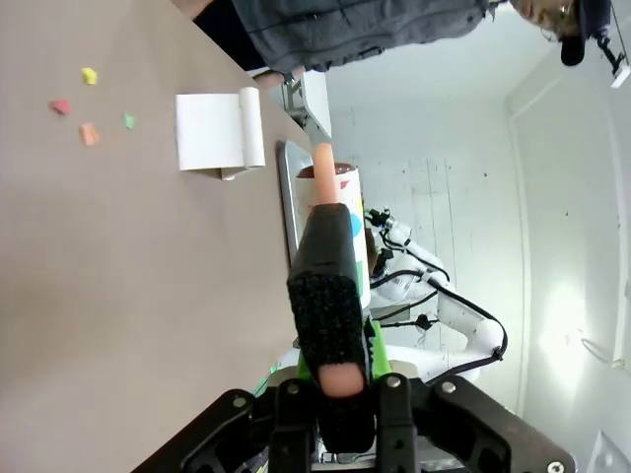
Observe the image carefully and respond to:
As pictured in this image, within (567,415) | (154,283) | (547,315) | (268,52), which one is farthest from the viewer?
(547,315)

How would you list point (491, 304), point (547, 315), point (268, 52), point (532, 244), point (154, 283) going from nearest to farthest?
point (154, 283) → point (268, 52) → point (547, 315) → point (532, 244) → point (491, 304)

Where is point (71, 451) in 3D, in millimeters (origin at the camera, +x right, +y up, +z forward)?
(-201, -157, 202)

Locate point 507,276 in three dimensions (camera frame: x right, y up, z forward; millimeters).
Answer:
(2266, -262, 3980)

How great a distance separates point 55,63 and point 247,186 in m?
0.44

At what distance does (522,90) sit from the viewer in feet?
10.62

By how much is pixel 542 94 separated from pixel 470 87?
2.984 ft

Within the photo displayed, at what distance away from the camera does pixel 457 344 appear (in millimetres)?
4058

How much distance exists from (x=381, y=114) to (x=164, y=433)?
4565 millimetres

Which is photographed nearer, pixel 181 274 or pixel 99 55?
pixel 99 55

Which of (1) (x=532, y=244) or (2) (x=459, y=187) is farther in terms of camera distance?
(2) (x=459, y=187)

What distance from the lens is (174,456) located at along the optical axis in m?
0.07

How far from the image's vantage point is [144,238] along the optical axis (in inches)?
13.49

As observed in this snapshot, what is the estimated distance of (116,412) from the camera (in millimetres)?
268

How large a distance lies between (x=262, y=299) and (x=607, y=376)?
294.9 centimetres

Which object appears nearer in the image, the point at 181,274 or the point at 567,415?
the point at 181,274

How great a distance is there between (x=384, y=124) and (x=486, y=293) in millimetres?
2490

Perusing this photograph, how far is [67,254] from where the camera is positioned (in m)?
0.24

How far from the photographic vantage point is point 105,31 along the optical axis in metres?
0.26

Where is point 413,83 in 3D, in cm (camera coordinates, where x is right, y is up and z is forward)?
(102.8, 194.7, 363.5)

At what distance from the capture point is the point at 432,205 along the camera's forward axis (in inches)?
166.36

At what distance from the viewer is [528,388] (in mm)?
3723
